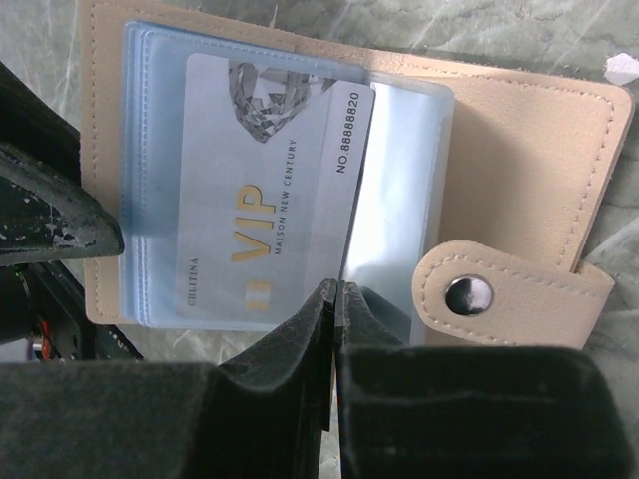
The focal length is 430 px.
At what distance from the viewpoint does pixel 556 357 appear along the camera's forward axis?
3.3 cm

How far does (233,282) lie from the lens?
0.15 meters

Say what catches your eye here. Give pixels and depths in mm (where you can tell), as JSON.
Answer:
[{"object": "clear sleeves", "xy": [404, 200]}, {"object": "VIP card", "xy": [255, 200], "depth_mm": 138}]

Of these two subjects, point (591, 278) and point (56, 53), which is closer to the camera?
point (591, 278)

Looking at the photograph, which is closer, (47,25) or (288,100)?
(288,100)

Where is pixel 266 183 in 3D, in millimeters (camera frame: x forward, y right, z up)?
(136, -16, 17)

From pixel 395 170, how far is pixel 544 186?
0.131ft

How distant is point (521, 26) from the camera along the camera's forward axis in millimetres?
104

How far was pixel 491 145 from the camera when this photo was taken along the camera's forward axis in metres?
0.11

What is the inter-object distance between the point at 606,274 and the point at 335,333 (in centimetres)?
6.7

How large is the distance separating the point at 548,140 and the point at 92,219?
0.406ft

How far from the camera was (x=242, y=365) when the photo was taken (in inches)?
3.16

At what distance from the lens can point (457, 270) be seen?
0.10 m

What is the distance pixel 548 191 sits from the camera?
4.09 inches

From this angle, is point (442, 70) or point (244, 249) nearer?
point (442, 70)

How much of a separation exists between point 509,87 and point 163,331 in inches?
9.08

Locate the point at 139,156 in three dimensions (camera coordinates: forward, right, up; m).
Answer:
(0.130, -0.052, 0.024)

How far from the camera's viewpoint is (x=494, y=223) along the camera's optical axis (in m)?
0.12
